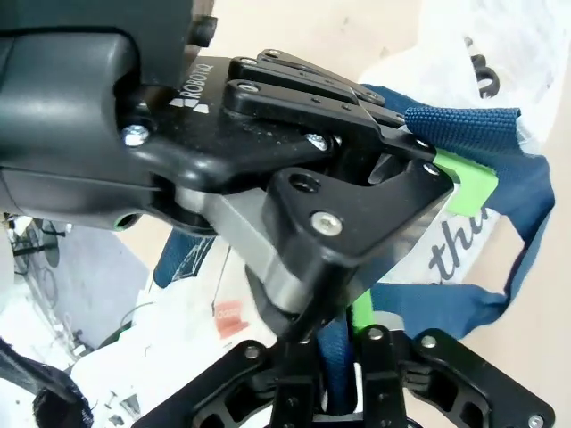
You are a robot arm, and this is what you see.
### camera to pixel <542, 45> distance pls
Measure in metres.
0.243 m

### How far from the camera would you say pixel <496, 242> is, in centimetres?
28.7 cm

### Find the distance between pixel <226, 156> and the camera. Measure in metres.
0.072 m

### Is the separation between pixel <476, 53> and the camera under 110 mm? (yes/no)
no

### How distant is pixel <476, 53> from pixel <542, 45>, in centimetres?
9.0 cm

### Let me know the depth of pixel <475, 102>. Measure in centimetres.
27.7 cm

